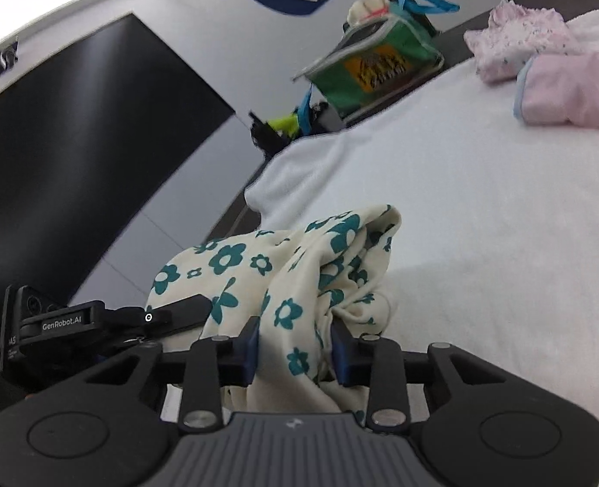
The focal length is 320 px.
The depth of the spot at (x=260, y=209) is 21.9 inches.
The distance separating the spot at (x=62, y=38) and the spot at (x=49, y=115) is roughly 30.5 inches.
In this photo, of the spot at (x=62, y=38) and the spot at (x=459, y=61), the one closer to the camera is the spot at (x=459, y=61).
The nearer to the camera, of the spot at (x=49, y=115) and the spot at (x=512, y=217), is the spot at (x=512, y=217).
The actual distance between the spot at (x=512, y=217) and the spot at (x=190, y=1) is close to 131.2 inches.
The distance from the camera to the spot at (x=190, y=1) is 91.1 inches.
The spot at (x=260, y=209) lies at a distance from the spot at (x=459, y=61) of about 18.9 inches.
